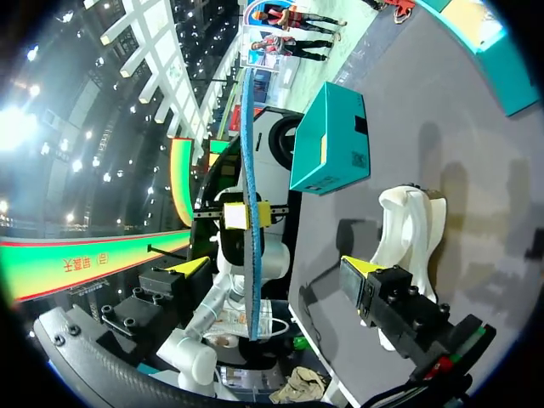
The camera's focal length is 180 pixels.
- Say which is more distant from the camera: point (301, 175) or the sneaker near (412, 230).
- Point (301, 175).
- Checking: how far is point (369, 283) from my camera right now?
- 71mm.
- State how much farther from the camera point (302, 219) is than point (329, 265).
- 405mm.
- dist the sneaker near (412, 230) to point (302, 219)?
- 806mm.
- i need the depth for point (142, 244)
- 5113mm.
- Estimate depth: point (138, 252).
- 4849mm.
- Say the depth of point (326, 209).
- 700mm.
